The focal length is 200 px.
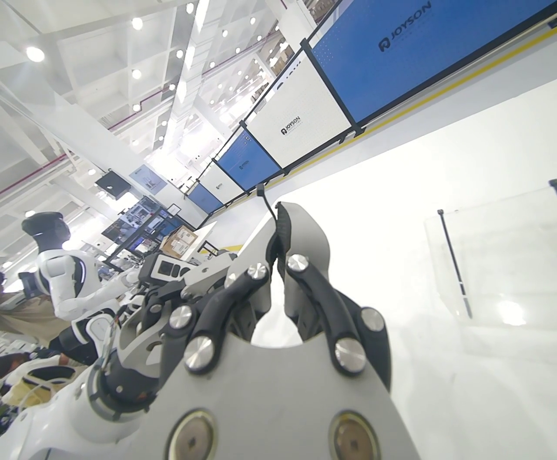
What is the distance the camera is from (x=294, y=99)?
217.0cm

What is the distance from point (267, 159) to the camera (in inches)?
115.06

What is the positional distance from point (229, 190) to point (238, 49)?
3994 millimetres

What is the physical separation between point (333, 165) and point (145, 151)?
5.02 meters

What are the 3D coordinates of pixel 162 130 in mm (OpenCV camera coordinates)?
(-3325, -2216, 5026)

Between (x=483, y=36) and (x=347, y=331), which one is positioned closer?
(x=347, y=331)

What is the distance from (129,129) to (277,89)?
4.16m

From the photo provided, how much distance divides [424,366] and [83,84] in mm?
5425

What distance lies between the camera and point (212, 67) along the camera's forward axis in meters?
4.93

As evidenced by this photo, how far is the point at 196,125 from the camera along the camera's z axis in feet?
16.94

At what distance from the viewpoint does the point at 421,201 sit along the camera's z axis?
0.942 feet

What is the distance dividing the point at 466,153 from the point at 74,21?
4810mm

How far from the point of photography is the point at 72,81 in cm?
322.8

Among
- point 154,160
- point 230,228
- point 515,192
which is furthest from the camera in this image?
point 154,160

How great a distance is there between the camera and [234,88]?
5270mm

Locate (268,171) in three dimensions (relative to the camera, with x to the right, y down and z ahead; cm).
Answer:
(-34.5, -71.4, 310.0)

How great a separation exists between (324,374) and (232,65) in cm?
660.0

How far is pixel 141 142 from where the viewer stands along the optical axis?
4.80 m

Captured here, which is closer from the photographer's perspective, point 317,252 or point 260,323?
point 317,252

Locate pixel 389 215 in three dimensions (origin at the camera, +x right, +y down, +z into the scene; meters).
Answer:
(0.161, -0.001, 0.314)

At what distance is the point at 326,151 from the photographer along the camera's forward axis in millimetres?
2524

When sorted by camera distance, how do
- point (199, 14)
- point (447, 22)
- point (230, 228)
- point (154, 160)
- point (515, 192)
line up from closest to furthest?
point (515, 192), point (447, 22), point (230, 228), point (199, 14), point (154, 160)

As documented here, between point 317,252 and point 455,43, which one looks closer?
point 317,252
